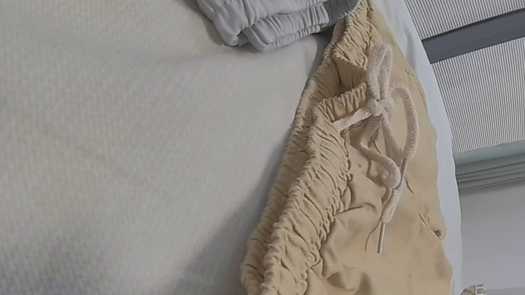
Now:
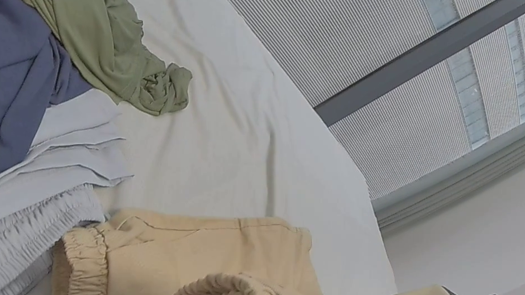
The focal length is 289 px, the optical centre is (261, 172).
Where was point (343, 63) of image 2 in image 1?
[440, 9]
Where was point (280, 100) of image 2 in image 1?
[392, 20]
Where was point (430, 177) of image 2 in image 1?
[494, 149]
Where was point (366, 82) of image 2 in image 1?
[458, 34]
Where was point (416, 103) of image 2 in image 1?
[501, 69]
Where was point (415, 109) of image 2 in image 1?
[499, 75]
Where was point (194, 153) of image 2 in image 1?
hidden
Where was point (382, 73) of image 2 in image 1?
[476, 29]
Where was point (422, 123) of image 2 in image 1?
[502, 92]
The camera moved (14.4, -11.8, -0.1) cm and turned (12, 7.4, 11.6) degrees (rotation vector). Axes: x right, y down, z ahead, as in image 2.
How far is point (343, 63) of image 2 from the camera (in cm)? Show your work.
Same point in image 1: (440, 9)
Lens distortion: too large to triangulate
Depth by eye ≈ 151.8 cm
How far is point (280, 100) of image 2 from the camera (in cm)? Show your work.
Same point in image 1: (392, 20)
Lens distortion: too large to triangulate
Depth by eye ≈ 88.9 cm
